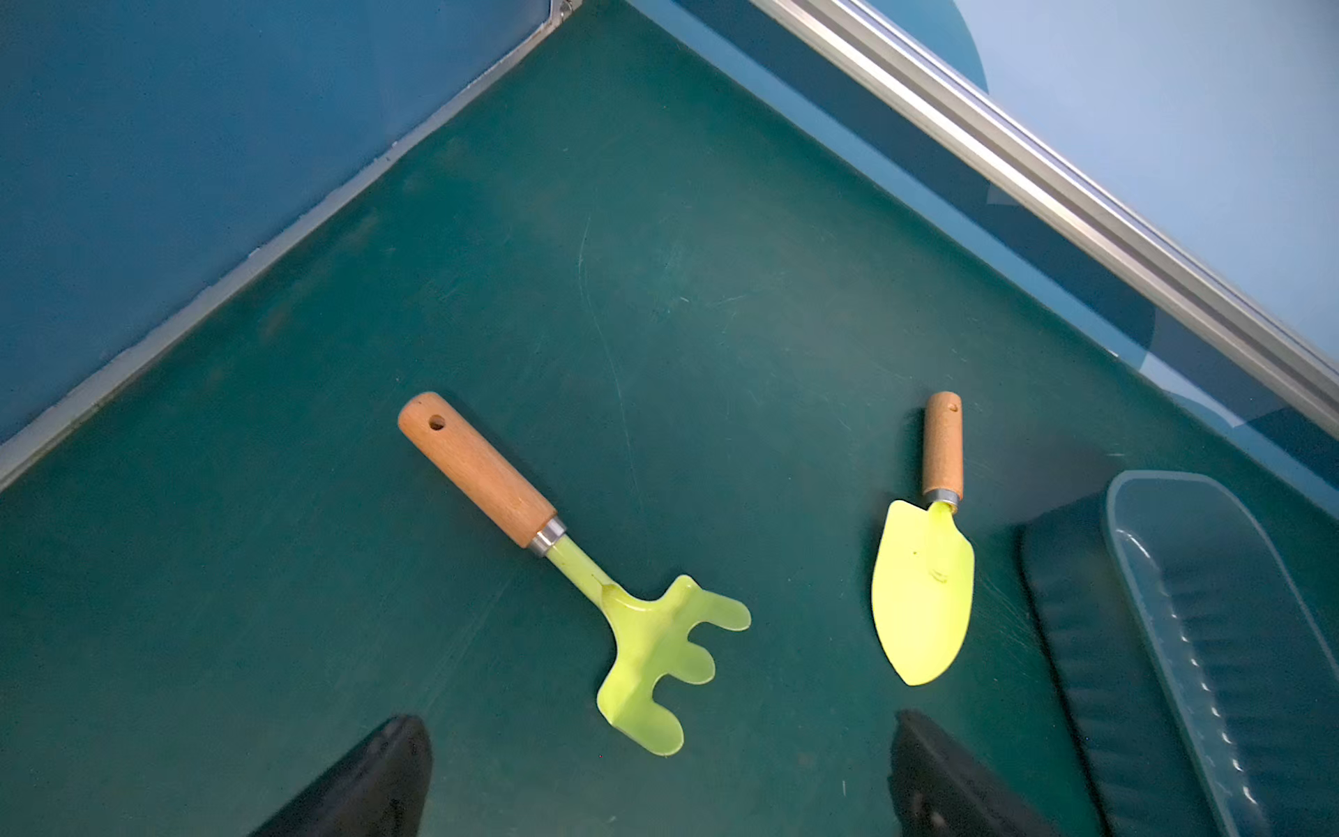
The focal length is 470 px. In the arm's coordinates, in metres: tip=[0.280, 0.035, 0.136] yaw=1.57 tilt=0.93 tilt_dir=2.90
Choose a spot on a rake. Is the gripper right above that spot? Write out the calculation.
Rake: pixel (637, 637)
Going straight down, the gripper lands at: (570, 690)
Offset right in the image ≈ 0.029 m
Offset up in the image ≈ 0.021 m
Image right, in the arm's axes = (cos(yaw), sin(yaw)) = (cos(1.57), sin(1.57)) = (0.001, 1.000)
Image up, in the arm's axes = (-sin(yaw), cos(yaw)) = (-1.000, 0.001)
Move = offset right * image right + offset up * image up = 0.029 * (0.001, 1.000) + 0.021 * (-1.000, 0.001) = (-0.021, 0.029) m
Target = tip + move = (0.280, 0.035) + (-0.021, 0.029) = (0.259, 0.064) m
Distance to move = sqrt((-0.021)^2 + 0.029^2) = 0.036 m
Lined up (within 0.02 m)? 0.036 >= 0.02, so no
